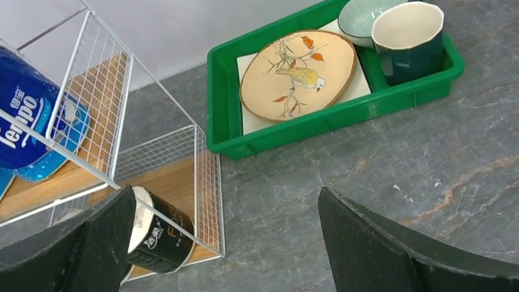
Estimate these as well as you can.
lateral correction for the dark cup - right
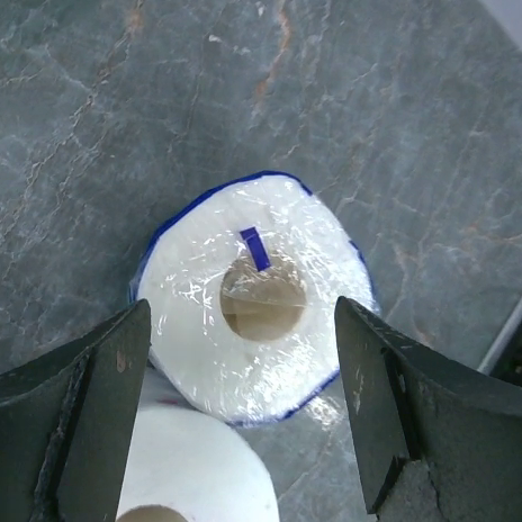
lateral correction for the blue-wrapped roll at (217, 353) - left
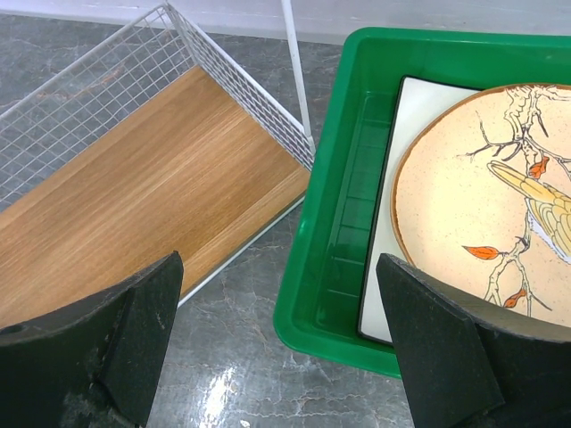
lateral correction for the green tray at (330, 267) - right
